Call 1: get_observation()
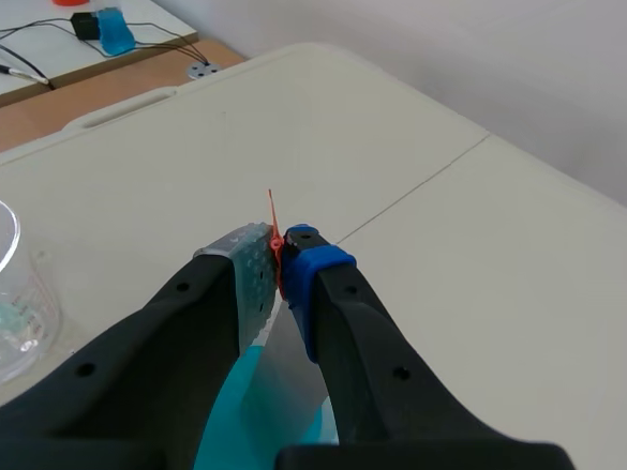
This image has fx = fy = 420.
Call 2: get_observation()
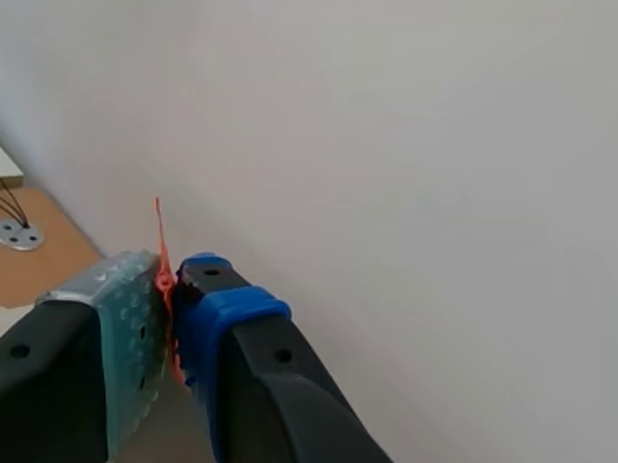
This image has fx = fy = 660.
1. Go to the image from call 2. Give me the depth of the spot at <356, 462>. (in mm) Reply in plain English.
68 mm, roughly.
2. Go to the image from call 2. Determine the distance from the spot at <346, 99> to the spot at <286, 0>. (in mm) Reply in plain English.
134 mm
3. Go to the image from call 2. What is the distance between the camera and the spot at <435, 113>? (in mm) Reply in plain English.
The spot at <435, 113> sits about 644 mm away.
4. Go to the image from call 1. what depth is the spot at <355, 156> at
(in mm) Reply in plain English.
About 402 mm from the camera.
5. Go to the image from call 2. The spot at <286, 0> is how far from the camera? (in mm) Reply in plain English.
About 730 mm.
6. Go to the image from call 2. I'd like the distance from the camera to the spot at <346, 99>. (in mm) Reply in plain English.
Estimated at 701 mm.
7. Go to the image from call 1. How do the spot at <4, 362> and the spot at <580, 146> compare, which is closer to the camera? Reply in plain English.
The spot at <4, 362> is nearer.
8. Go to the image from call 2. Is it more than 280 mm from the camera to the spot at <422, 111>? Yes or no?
Yes.
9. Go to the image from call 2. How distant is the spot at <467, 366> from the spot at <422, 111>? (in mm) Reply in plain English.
Approximately 253 mm.
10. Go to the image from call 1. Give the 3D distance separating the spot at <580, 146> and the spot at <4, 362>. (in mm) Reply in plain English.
Approximately 607 mm.
